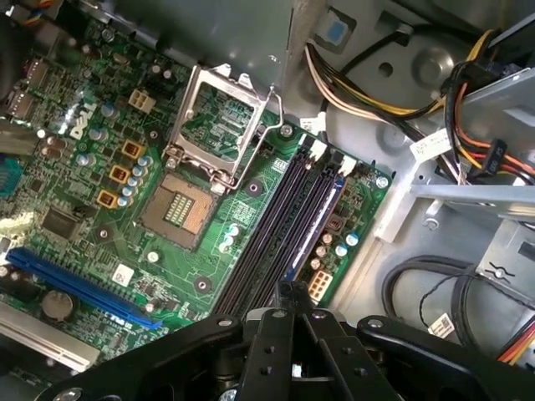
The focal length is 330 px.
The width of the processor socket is 4.1 cm.
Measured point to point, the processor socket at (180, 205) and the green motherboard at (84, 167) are 6.9 cm apart.
